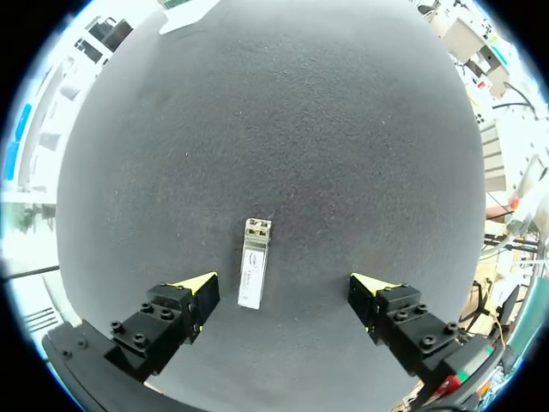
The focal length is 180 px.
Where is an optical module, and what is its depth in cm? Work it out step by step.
Position in the image: (250, 275)
Edge pixels: (241, 262), (266, 265)
Size in the image = sqrt((266 - 241)**2 + (265 - 262)**2) = 25 px
True size ~ 1.4 cm
Distance = focal length * true size / size in the image = 180 * 1.4 / 25 = 10.1 cm
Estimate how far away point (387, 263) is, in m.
0.100
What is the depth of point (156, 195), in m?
0.110
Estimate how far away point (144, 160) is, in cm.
11.2
